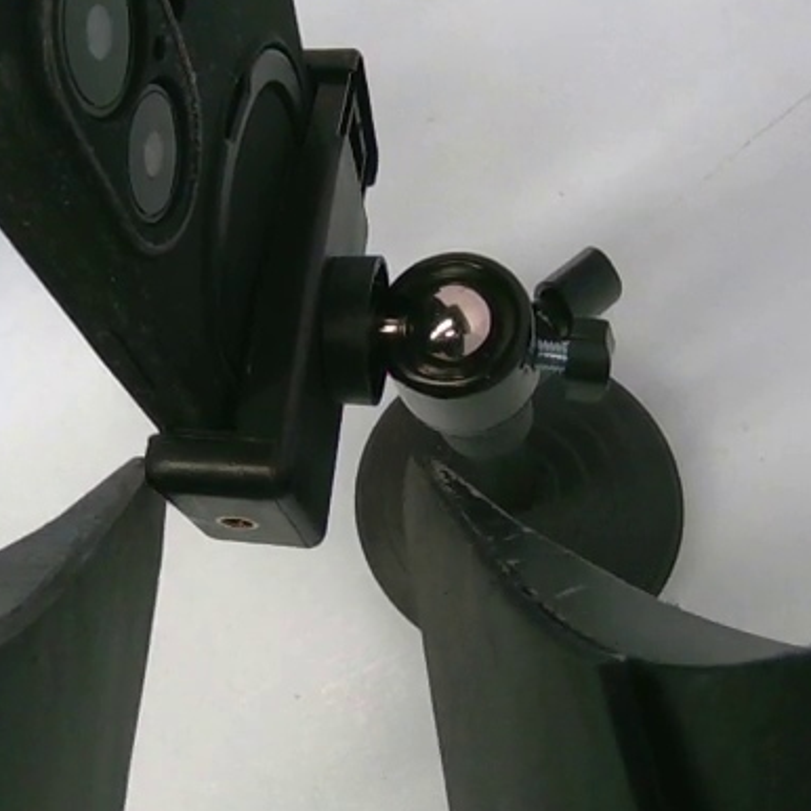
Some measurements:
tool tip to the phone at pixel [95, 24] (centimeters)	8.7
